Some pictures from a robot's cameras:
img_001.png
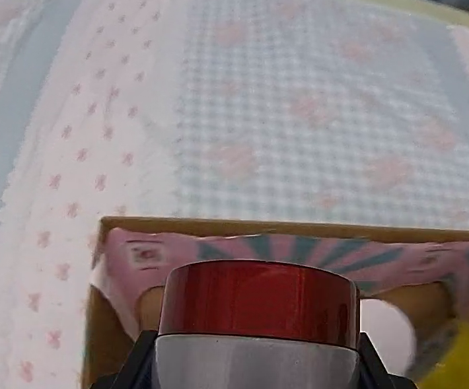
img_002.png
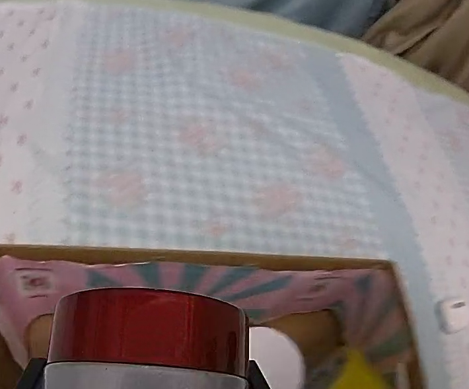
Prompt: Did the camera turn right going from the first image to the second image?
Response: yes

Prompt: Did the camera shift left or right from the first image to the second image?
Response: right

